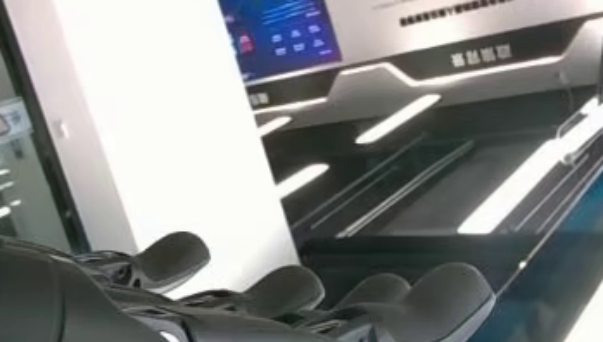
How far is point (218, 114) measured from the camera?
3.736 m

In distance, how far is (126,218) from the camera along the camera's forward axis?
3.320 meters

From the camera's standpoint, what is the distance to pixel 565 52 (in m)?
6.854

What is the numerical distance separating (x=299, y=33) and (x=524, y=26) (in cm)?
250.4

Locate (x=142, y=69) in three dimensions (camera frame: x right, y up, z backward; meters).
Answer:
(-0.739, 0.473, -3.423)

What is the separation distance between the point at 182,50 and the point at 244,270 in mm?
1134

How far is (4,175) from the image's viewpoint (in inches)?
151.32

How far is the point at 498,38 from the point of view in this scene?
7.277 meters

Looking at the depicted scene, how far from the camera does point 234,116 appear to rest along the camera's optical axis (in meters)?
3.810

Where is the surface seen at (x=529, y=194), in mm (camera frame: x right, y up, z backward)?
(1365, -133, -4483)

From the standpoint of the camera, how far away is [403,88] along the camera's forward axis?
305.93 inches

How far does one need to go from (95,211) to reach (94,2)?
3.149ft

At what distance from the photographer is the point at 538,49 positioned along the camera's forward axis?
23.130ft

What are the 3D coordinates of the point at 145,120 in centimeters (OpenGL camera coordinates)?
(-71.6, 23.9, -341.4)

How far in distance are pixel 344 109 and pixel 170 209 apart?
15.342 ft

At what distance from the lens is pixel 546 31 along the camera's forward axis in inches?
273.87
